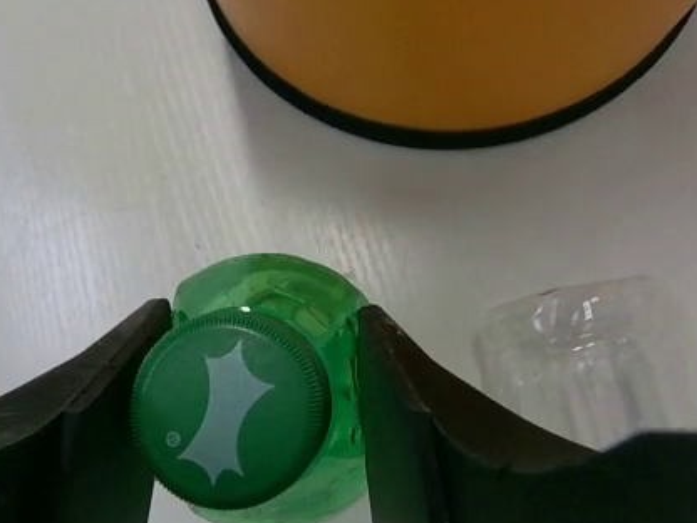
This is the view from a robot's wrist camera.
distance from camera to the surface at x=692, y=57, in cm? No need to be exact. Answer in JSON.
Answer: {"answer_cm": 29}
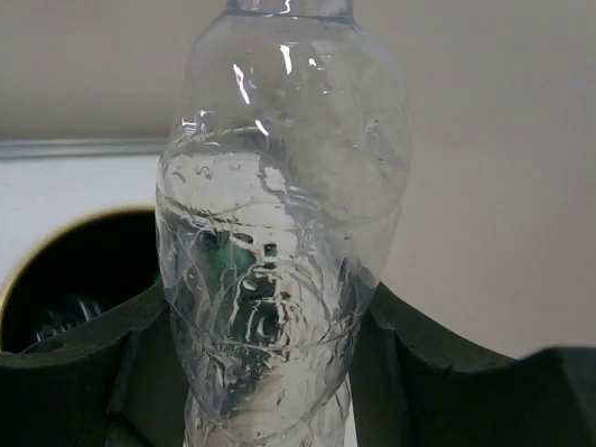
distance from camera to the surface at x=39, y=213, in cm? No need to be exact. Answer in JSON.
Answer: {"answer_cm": 67}
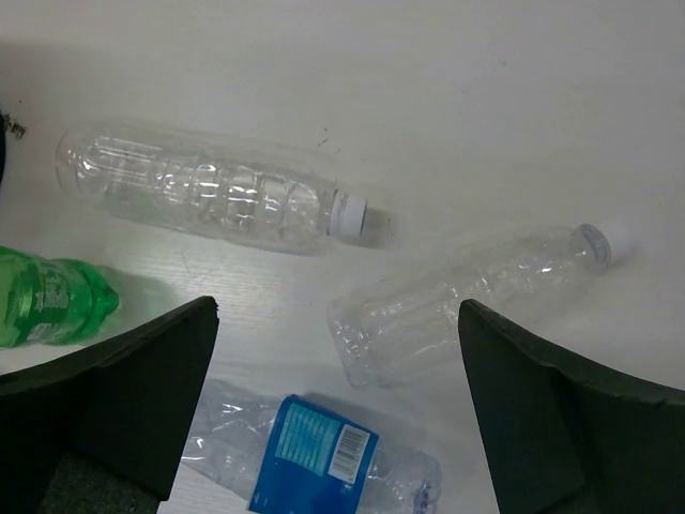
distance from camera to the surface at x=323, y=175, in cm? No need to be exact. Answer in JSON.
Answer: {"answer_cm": 33}
